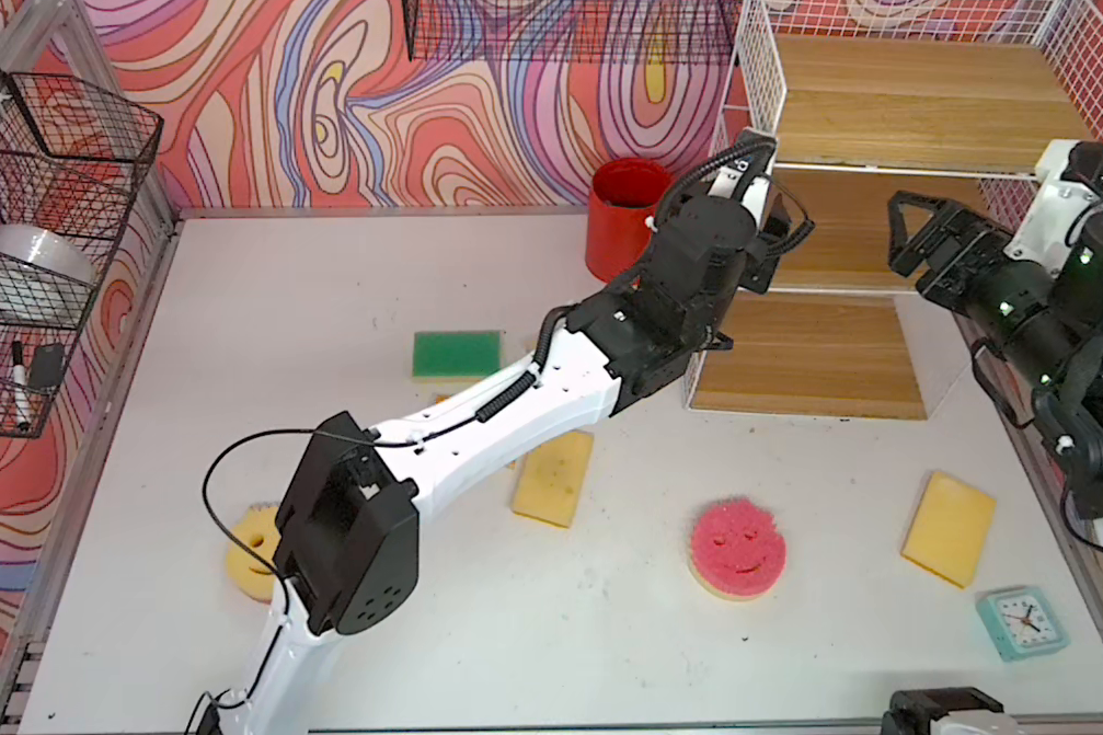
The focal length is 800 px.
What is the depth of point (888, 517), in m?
0.916
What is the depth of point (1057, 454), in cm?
47.0
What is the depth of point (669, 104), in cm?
115.7
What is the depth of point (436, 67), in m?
1.100
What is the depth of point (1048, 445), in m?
0.478
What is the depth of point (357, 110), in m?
1.148
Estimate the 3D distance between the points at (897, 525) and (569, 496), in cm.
37.4
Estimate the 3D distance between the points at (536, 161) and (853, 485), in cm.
62.6
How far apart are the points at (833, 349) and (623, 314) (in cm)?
57.1
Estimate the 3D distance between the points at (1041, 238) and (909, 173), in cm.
17.4
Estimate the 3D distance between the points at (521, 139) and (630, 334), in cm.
64.9
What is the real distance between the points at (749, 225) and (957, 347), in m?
0.671
